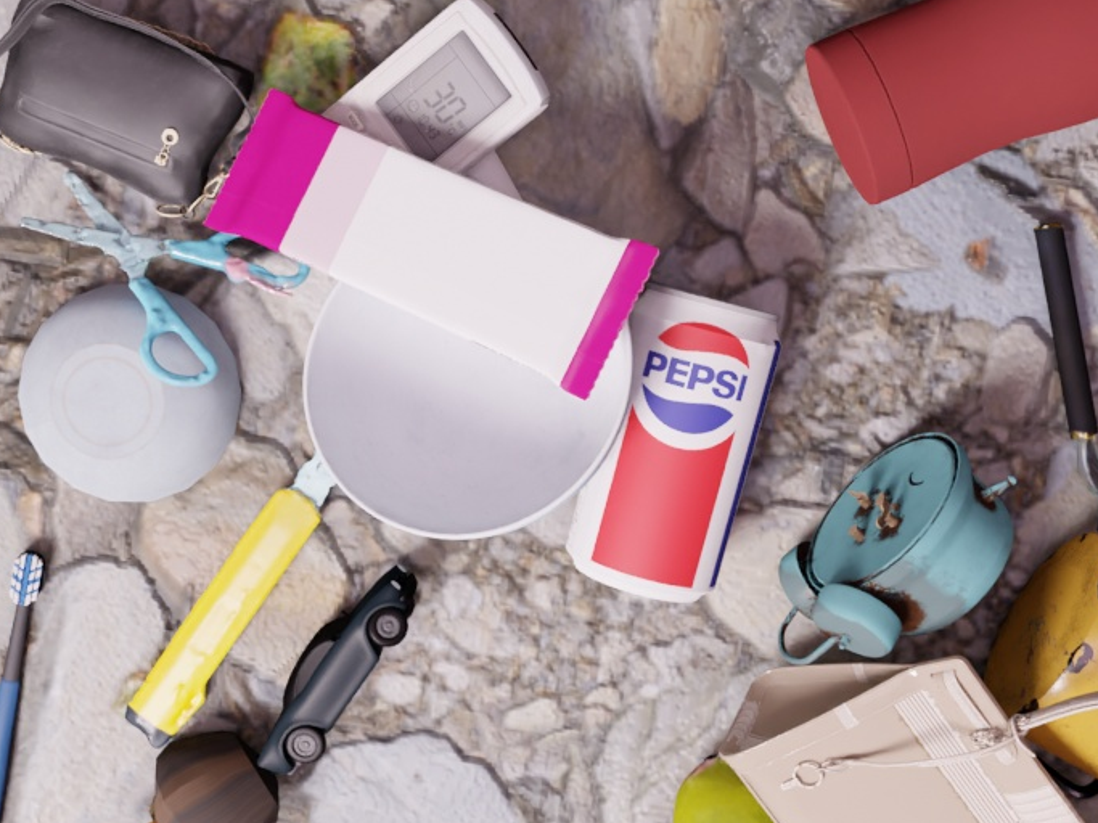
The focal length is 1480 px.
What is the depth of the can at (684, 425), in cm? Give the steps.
Endpoints: (715, 300), (632, 594)
Actual size ≈ 13.7 cm
Size in pixels = √((715 - 632)² + (594 - 300)²) = 305 px
Depth = focal length × actual size / size in pixels = 1480 × 13.7 / 305 = 66.5 cm
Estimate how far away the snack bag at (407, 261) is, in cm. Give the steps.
Endpoints: (240, 146), (625, 325)
Actual size ≈ 18.1 cm
Size in pixels = √((625 - 240)² + (325 - 146)²) = 425 px
Depth = focal length × actual size / size in pixels = 1480 × 18.1 / 425 = 63.0 cm
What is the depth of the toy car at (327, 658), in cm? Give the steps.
Endpoints: (407, 569), (264, 770)
Actual size ≈ 11.6 cm
Size in pixels = √((407 - 264)² + (770 - 569)²) = 247 px
Depth = focal length × actual size / size in pixels = 1480 × 11.6 / 247 = 69.5 cm
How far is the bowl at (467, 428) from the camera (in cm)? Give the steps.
Endpoints: (303, 395), (631, 395)
Actual size ≈ 14.5 cm
Size in pixels = 631 - 303 = 328 px
Depth = focal length × actual size / size in pixels = 1480 × 14.5 / 328 = 65.4 cm
